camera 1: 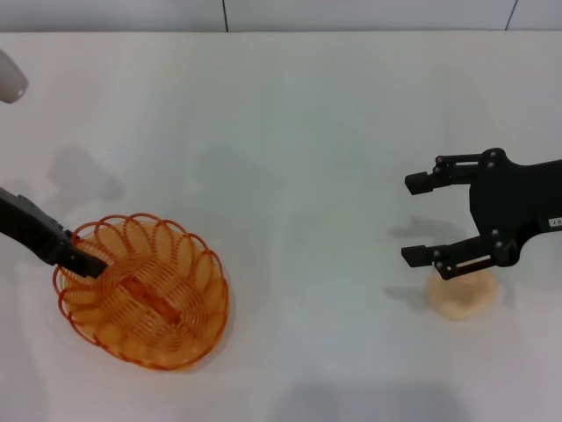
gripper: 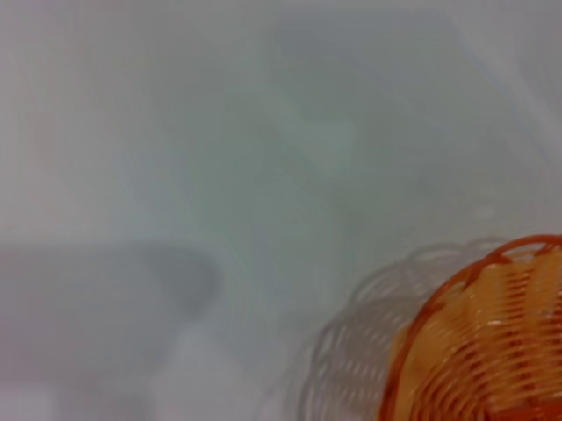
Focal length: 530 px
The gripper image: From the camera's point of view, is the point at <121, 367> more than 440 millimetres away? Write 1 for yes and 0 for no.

0

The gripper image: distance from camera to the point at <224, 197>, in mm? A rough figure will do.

232 millimetres

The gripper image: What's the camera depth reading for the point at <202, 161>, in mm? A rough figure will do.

235 millimetres

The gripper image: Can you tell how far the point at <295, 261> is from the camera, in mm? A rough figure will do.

231 millimetres

